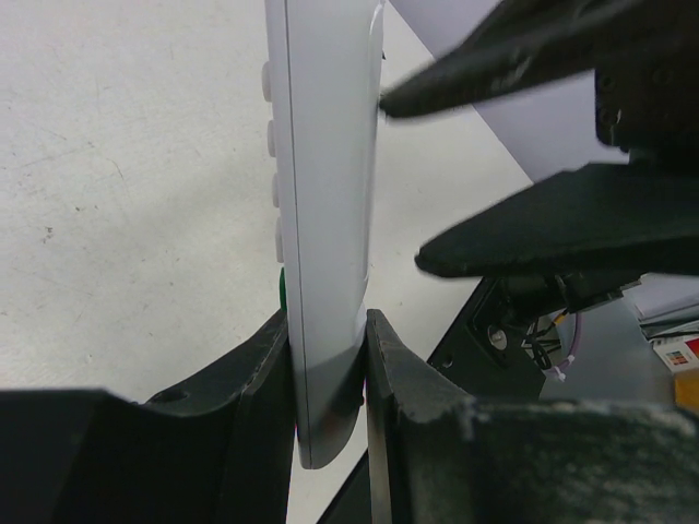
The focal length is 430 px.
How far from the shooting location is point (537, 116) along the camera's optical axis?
0.686 metres

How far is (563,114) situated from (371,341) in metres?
0.697

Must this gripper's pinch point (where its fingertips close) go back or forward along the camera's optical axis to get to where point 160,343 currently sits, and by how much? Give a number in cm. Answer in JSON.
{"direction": "forward", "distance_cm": 13.7}

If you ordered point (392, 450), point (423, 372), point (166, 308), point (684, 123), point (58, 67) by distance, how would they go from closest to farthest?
1. point (392, 450)
2. point (423, 372)
3. point (684, 123)
4. point (166, 308)
5. point (58, 67)

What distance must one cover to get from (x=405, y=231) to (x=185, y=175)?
237 mm

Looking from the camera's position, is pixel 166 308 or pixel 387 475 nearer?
pixel 387 475

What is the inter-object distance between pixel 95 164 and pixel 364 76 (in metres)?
0.303

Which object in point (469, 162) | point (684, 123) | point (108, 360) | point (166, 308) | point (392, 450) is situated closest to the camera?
point (392, 450)

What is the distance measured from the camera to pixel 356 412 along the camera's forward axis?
0.124 m

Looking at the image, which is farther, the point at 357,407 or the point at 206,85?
the point at 206,85

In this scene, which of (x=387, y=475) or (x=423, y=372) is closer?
(x=387, y=475)

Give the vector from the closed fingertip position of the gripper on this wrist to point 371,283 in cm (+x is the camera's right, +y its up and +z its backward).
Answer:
(2.9, 0.1, -26.7)

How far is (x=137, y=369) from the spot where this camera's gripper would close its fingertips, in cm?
18.5

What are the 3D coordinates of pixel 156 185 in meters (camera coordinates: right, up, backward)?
(-0.148, 0.064, -0.331)

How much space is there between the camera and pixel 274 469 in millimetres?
95

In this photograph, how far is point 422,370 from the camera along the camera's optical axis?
91 millimetres

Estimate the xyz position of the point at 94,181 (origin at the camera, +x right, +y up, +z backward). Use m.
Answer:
(-0.181, 0.061, -0.305)

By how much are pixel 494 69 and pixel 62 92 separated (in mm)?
355

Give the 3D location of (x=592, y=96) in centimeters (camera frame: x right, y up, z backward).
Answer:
(36.6, 25.4, -63.4)

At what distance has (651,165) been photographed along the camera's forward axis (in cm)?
11.8

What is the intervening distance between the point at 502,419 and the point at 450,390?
0.049 m

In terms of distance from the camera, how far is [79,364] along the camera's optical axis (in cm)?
25.6

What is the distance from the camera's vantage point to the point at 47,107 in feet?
1.012

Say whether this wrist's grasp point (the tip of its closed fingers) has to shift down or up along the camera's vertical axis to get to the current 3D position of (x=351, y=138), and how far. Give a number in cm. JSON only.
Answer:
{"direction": "up", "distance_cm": 4.1}

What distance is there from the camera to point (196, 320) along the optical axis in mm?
306

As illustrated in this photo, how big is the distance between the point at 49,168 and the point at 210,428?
1.040ft

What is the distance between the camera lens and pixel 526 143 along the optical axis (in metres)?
0.715
